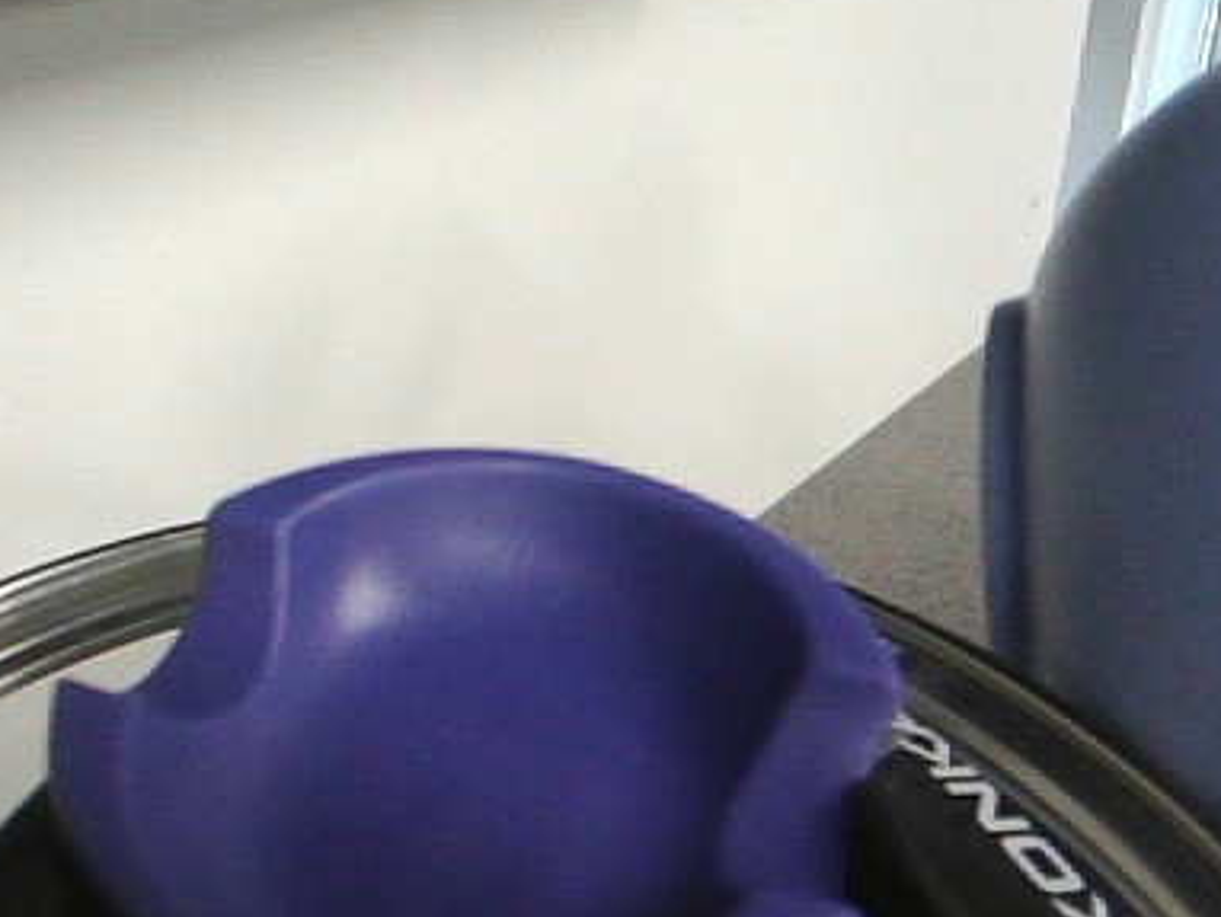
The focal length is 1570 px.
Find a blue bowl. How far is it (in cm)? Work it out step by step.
Pixel: (493, 752)
Edge pixels: (61, 693), (842, 831)
Size in pixels = sqrt((842 - 61)^2 + (831 - 693)^2) = 793 px
Actual size: about 5.5 cm
Distance = focal length * actual size / size in pixels = 1570 * 5.5 / 793 = 10.9 cm
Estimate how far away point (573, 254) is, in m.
0.507
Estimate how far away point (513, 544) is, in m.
0.134
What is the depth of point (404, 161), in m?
0.430
